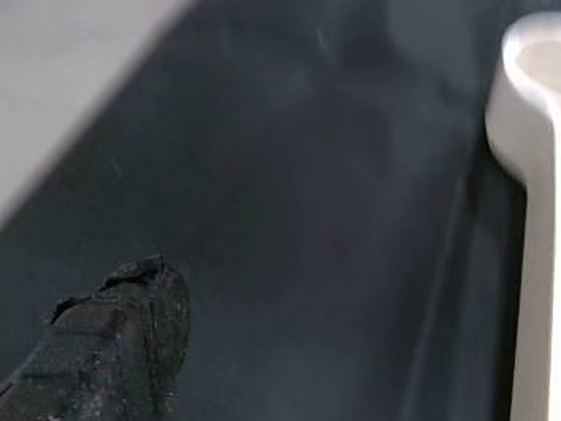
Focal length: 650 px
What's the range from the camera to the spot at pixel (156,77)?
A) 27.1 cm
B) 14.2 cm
A

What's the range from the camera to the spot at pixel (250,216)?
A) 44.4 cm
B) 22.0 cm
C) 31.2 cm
B

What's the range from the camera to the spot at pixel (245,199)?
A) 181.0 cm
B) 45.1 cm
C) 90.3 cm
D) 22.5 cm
D

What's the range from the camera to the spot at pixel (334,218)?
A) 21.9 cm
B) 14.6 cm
A

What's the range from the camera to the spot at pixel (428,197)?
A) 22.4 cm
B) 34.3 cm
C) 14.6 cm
A

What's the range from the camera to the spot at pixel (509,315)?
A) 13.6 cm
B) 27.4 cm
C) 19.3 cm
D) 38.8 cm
C

